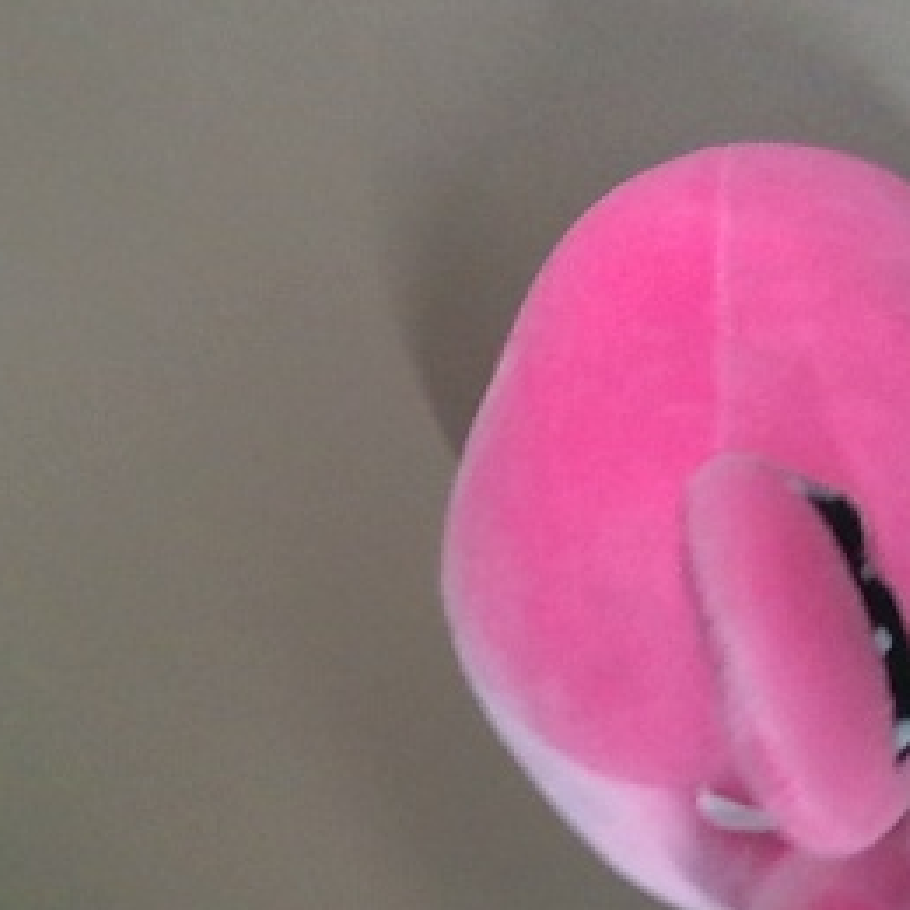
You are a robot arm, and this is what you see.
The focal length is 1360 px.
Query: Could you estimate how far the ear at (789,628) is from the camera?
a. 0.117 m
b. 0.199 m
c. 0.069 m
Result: b
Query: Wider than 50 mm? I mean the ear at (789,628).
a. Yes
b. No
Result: b
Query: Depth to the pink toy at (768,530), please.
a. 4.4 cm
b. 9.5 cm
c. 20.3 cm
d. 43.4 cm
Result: c
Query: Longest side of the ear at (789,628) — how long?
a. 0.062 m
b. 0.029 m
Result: a
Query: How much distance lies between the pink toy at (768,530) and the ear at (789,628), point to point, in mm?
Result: 15 mm.
